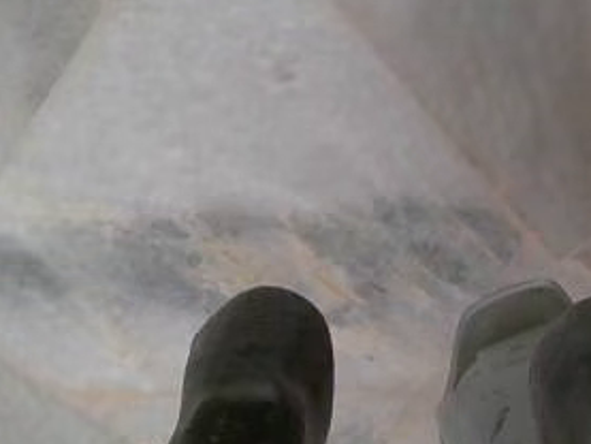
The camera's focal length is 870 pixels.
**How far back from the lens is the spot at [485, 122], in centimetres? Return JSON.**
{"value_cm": 53.9}

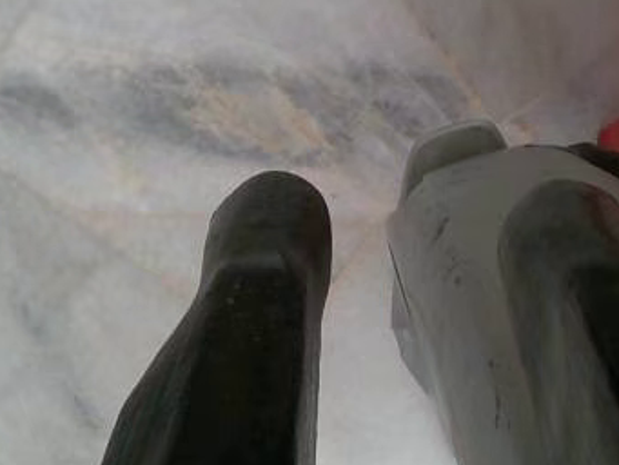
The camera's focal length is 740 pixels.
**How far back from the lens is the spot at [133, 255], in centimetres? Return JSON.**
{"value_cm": 56.9}

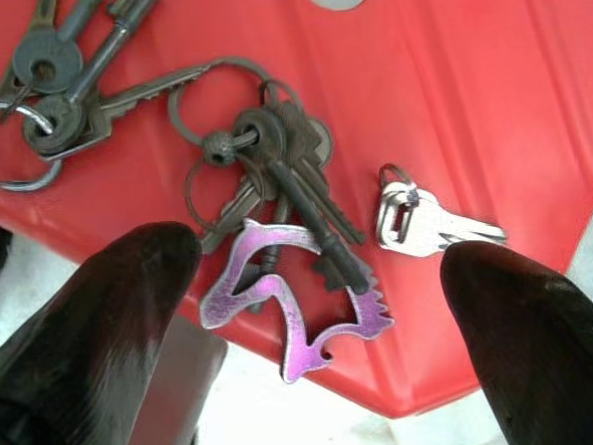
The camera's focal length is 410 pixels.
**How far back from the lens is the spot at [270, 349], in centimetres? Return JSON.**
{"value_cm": 12.1}

